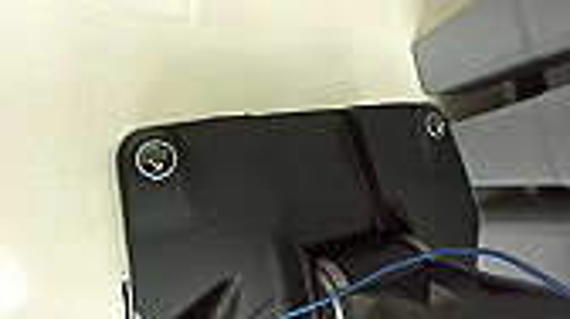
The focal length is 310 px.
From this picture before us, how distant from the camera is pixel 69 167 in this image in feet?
2.102

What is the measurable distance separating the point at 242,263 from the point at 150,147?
20.9 centimetres

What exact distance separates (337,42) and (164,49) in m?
0.503

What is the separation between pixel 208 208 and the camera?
45.0 centimetres

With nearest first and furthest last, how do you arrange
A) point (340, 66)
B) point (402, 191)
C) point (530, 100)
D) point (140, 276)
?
point (140, 276) → point (402, 191) → point (530, 100) → point (340, 66)

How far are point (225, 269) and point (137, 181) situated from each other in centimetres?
17.4

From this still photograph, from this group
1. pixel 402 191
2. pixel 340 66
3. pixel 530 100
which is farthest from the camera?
pixel 340 66

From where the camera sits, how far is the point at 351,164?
1.925 ft

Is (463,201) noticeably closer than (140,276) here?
No

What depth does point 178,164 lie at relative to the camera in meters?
0.447

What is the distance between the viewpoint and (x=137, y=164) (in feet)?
1.399

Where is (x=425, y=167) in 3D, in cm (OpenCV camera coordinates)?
(27.8, 1.7, 60.6)

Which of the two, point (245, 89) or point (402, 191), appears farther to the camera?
point (245, 89)

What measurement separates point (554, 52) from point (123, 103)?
1.005m

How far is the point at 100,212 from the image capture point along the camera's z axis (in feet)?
2.119

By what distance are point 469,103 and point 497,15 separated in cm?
33.2

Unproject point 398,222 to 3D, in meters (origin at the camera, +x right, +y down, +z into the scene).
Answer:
(0.202, 0.112, 0.547)

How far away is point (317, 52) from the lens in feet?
2.992

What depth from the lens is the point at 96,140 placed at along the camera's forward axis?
0.665 meters

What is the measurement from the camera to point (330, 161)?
22.56 inches

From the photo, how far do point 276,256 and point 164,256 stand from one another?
0.156m

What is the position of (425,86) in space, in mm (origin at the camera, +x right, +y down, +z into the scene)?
(465, -241, 1016)

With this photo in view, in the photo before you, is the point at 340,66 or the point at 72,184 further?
the point at 340,66
